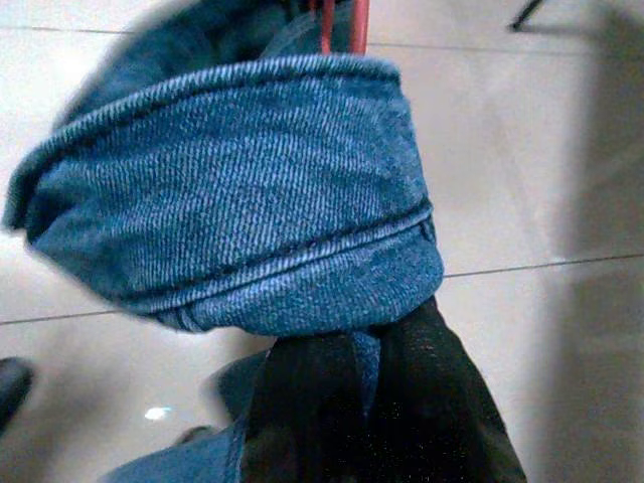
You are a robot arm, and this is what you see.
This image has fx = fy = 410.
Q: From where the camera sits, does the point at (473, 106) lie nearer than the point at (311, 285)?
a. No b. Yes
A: a. No
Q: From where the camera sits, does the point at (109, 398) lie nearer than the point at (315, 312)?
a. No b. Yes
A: a. No
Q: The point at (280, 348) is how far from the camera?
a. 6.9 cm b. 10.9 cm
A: a. 6.9 cm
